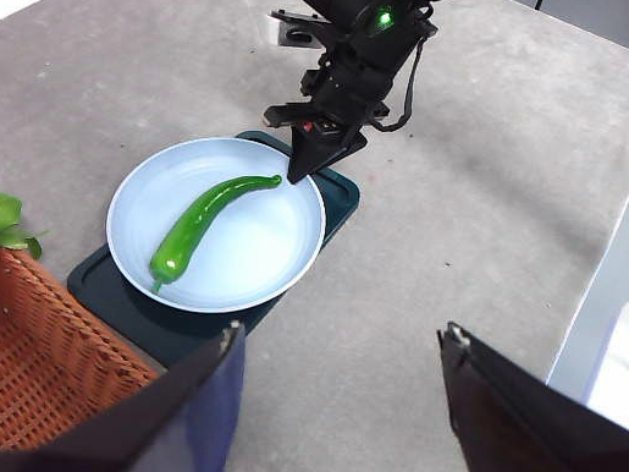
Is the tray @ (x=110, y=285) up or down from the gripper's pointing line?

down

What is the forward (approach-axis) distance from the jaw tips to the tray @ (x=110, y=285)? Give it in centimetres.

roughly 33.5 centimetres

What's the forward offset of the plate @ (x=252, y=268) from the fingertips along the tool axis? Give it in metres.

roughly 0.363 metres

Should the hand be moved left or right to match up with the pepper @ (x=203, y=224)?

left

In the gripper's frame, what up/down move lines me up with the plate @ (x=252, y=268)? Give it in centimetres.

14.5 centimetres down

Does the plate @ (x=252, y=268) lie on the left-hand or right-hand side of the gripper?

left

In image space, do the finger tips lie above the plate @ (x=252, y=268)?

no

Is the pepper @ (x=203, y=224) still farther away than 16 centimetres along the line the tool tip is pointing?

yes

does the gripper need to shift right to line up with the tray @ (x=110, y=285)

no

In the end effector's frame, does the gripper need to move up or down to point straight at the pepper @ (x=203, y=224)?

down

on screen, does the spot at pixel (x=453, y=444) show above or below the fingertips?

below

